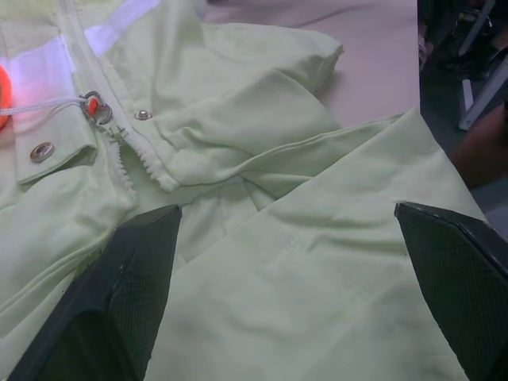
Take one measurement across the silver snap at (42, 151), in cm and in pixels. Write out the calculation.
Actual size ~ 1.3 cm
Endpoints: (32, 161), (51, 143)
Apparent size = sqrt((51 - 32)**2 + (161 - 143)**2) = 26 px
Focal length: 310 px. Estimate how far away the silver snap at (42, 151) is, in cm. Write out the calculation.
Depth = focal length * actual size / apparent size = 310 * 1.3 / 26 = 15.5 cm
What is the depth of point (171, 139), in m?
0.159
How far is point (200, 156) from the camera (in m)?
0.151
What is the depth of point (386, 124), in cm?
17.6
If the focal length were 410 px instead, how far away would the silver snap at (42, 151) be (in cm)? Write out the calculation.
Depth = focal length * actual size / apparent size = 410 * 1.3 / 26 = 20.5 cm
